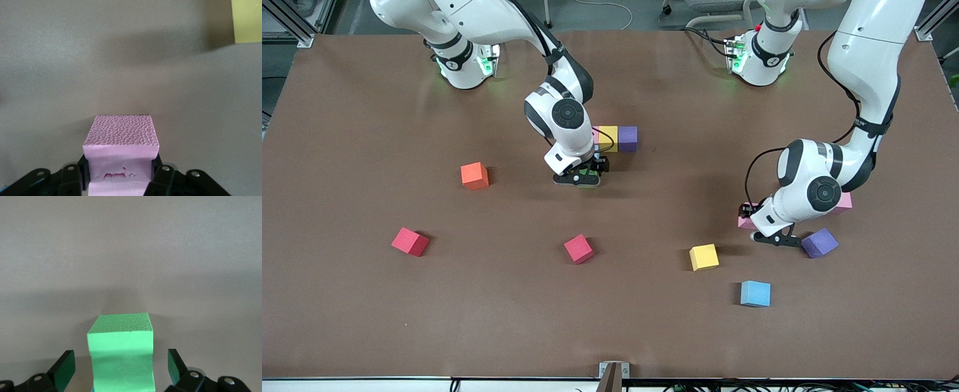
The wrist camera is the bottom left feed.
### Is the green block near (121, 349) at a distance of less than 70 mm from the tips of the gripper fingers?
yes

